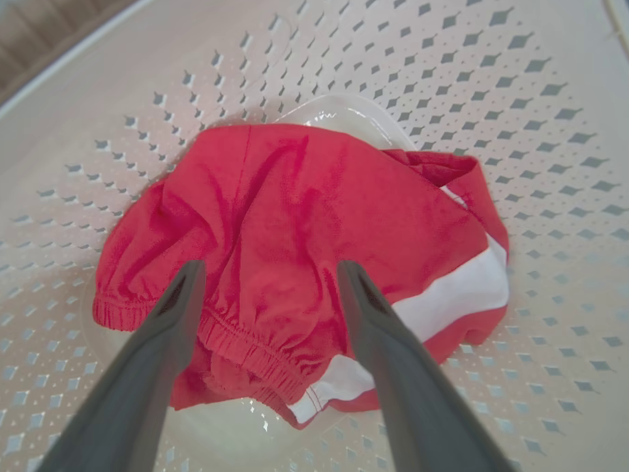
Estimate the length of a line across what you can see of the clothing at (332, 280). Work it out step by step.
Actual size: about 20.2 cm
Endpoints: (104, 246), (505, 307)
Size in the image = sqrt((505 - 104)^2 + (307 - 246)^2) = 406 px
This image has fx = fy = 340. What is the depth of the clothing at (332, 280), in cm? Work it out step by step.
Depth = focal length * actual size / size in the image = 340 * 20.2 / 406 = 16.9 cm
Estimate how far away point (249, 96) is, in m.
0.154
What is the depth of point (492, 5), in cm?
10.3
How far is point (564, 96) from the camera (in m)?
0.109
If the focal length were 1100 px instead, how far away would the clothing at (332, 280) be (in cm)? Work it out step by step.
Depth = focal length * actual size / size in the image = 1100 * 20.2 / 406 = 54.7 cm
